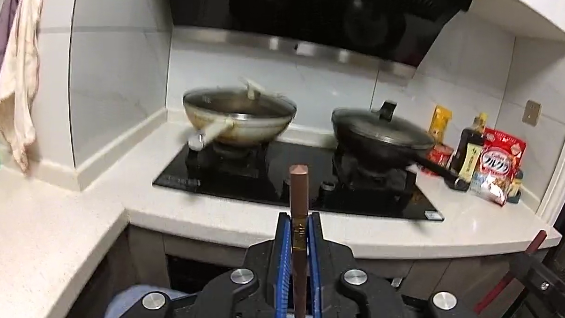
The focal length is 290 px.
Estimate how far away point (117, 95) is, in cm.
65.4
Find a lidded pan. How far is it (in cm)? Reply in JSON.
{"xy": [382, 133], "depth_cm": 72.0}
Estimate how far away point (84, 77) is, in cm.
48.6
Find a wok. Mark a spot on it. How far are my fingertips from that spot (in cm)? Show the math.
Where the fingertips would meet: pixel (298, 219), depth ≈ 13.1 cm
Wok: pixel (239, 117), depth ≈ 66.4 cm
Forward = object depth - fingertip depth = 66.4 - 13.1 = 53.3 cm
Right of the fingertips ≈ -13.9 cm
Down from the fingertips ≈ -9.8 cm
Total distance = √(forward² + right² + down²) = √(53.3² + (-13.9)² + (-9.8)²) = 55.9 cm
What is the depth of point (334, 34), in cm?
88.9
